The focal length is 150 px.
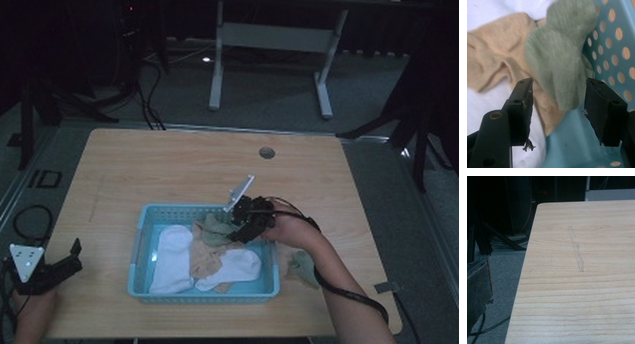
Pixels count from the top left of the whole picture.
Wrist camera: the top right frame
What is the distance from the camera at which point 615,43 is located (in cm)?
11.8

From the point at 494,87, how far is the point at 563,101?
0.07m

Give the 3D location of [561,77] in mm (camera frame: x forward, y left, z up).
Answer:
(112, -7, 5)

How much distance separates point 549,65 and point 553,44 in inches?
1.14

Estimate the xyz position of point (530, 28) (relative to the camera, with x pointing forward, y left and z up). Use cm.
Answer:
(15.3, 2.1, 5.6)

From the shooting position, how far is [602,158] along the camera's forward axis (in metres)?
0.16

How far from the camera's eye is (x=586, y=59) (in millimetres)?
157

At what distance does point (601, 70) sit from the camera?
0.15 metres

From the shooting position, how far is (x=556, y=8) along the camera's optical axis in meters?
0.11

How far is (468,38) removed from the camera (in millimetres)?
156

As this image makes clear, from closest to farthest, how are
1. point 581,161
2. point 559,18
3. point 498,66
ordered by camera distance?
point 559,18
point 498,66
point 581,161

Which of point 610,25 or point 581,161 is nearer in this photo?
point 610,25

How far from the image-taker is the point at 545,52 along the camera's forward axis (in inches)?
5.69

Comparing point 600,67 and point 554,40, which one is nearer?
point 554,40

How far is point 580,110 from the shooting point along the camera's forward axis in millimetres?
169

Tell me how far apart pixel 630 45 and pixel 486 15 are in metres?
0.15

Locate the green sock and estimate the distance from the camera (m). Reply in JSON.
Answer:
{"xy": [561, 55], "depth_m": 0.112}

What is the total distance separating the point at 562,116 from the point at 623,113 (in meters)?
0.09
